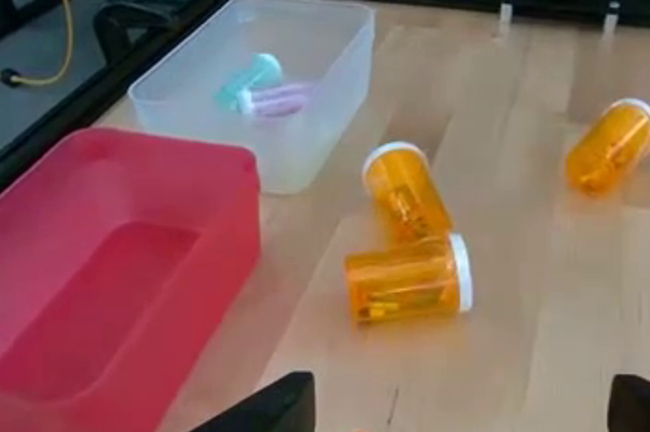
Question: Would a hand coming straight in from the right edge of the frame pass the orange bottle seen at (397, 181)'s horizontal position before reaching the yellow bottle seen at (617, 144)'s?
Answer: No

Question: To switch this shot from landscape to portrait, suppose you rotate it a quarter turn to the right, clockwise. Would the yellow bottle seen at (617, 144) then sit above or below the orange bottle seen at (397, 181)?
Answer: Below

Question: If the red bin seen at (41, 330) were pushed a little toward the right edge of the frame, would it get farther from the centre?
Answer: No

